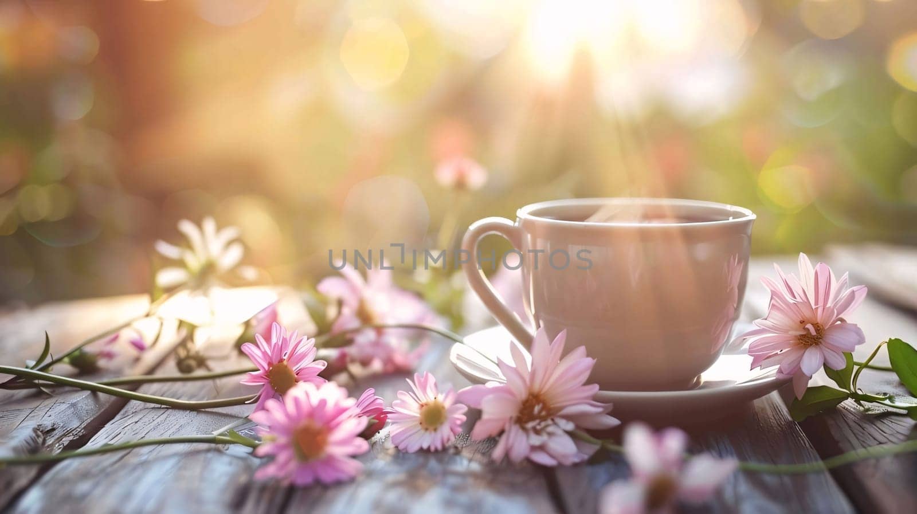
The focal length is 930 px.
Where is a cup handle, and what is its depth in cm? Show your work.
Pixel: (482, 279)
Edge pixels: (481, 220), (525, 345)
Span in pixels = sqrt((525 - 481)^2 + (345 - 220)^2) = 133 px
Actual span ≈ 5.4 cm
Distance = focal length * actual span / span in pixels = 930 * 5.4 / 133 = 37.8 cm
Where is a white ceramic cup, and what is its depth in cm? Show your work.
Pixel: (624, 283)
Edge pixels: (467, 261), (740, 297)
Span in pixels = sqrt((740 - 467)^2 + (297 - 261)^2) = 275 px
Actual span ≈ 10.3 cm
Distance = focal length * actual span / span in pixels = 930 * 10.3 / 275 = 34.8 cm
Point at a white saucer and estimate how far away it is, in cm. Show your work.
Pixel: (634, 406)
Edge pixels: (449, 356), (782, 384)
Span in pixels = sqrt((782 - 449)^2 + (384 - 356)^2) = 334 px
Actual span ≈ 11.8 cm
Distance = focal length * actual span / span in pixels = 930 * 11.8 / 334 = 32.9 cm
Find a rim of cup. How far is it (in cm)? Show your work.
Pixel: (626, 200)
Edge pixels: (516, 212), (755, 215)
Span in pixels = sqrt((755 - 516)^2 + (215 - 212)^2) = 239 px
Actual span ≈ 9.9 cm
Distance = focal length * actual span / span in pixels = 930 * 9.9 / 239 = 38.5 cm
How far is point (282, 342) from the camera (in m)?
0.34
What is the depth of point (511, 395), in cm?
30.9
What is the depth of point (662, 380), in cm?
35.4
